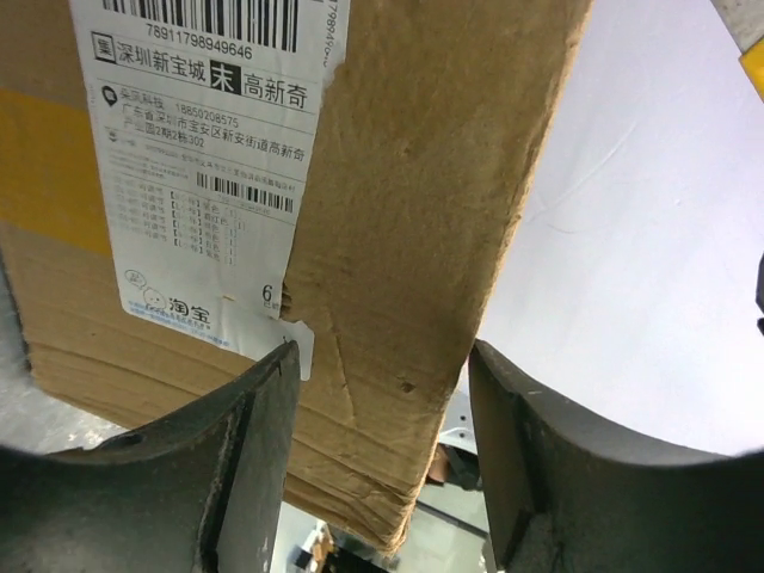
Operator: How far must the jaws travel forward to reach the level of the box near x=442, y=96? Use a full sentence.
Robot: In the gripper's forward direction, the gap from the tips to the box near x=442, y=96 measures 1.3 centimeters.
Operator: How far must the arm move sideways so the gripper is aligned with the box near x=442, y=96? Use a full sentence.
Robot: Compared with the fingertips, the box near x=442, y=96 sits off to the side by 1.4 centimeters right.
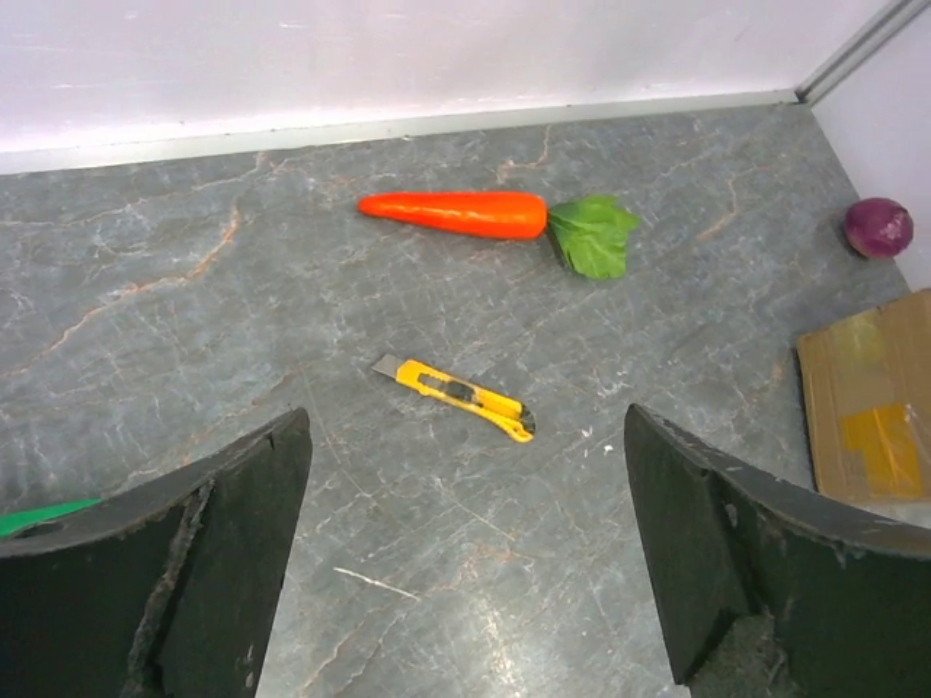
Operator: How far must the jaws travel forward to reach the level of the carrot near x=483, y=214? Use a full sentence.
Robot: In the gripper's forward direction, the gap from the tips to the carrot near x=483, y=214 measures 35.3 centimeters.
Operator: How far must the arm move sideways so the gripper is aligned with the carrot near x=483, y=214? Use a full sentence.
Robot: Compared with the fingertips, the carrot near x=483, y=214 sits off to the side by 1.3 centimeters right.
